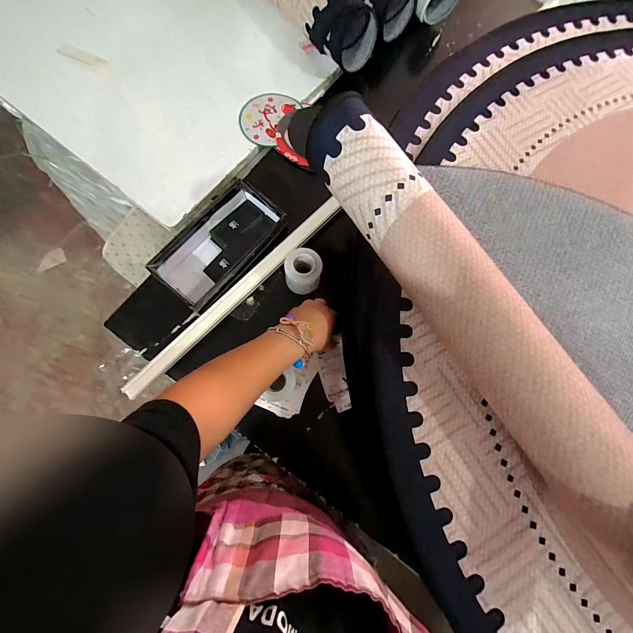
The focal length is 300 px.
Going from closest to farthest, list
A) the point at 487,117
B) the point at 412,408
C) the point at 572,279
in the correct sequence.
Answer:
the point at 412,408
the point at 572,279
the point at 487,117

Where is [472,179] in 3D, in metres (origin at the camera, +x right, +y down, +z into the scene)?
(0.227, -0.199, 0.431)

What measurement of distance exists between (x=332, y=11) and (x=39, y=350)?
1377 mm

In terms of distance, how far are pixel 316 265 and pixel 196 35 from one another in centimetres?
62.9

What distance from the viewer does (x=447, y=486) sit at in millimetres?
342

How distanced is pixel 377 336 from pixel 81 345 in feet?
4.42

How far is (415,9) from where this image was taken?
2.080 ft

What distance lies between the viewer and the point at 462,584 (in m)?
0.32

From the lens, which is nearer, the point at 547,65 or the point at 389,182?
the point at 389,182

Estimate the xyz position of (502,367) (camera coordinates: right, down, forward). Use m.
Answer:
(0.186, 0.050, 0.295)

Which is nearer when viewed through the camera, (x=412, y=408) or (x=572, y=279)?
(x=412, y=408)

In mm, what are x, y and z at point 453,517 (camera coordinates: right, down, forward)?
(156, 229, 337)

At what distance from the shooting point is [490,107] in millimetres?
472

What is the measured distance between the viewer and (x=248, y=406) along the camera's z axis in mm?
336

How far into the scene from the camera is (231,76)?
632mm

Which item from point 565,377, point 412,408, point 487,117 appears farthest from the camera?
point 487,117

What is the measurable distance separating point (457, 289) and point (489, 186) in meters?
0.23

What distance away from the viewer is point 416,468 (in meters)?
0.34

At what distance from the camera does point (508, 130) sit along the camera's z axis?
1.517ft

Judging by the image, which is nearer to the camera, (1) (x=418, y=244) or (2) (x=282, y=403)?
(1) (x=418, y=244)

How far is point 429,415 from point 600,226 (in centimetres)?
37.0

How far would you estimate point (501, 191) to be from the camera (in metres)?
0.43

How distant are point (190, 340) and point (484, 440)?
42.7 centimetres
